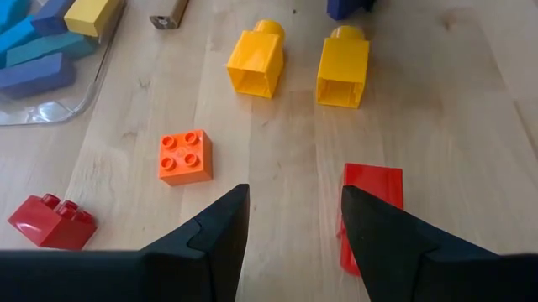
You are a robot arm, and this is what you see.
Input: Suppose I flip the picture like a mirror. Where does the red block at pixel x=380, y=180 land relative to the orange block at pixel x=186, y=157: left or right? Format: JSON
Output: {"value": "left"}
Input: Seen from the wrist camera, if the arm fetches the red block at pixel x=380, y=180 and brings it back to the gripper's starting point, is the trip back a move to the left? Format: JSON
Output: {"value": "yes"}
